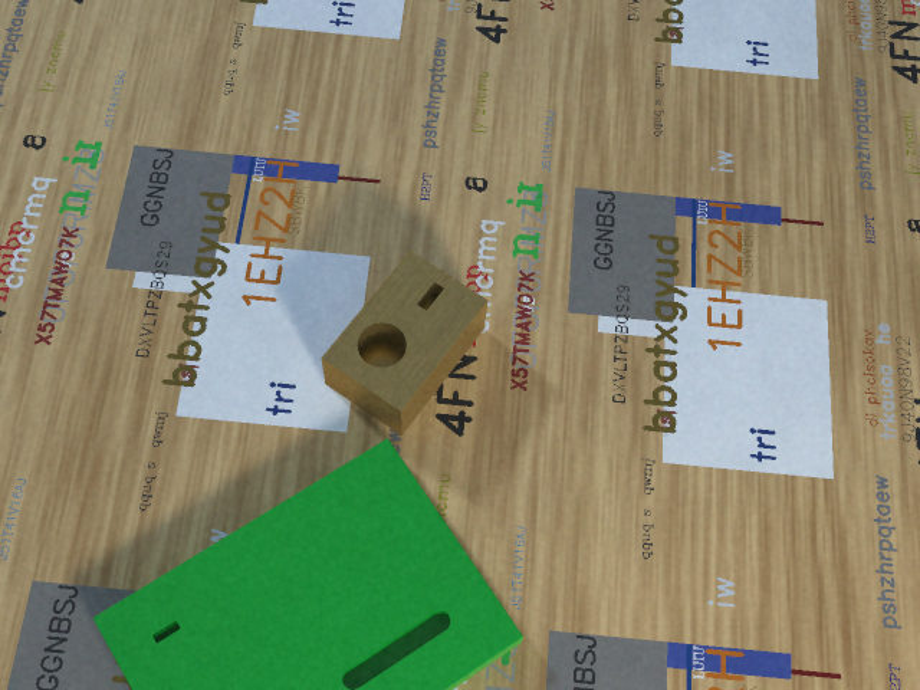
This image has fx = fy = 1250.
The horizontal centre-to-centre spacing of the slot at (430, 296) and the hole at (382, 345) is 4 centimeters.
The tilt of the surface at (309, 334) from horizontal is 0 degrees.
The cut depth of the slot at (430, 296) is 1 centimeter.
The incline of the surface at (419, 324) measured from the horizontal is 0 degrees.
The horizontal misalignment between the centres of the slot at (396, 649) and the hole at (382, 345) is 14 centimeters.
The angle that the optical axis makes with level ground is 65 degrees.
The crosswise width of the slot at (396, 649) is 1 centimeter.
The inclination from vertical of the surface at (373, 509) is 90 degrees.
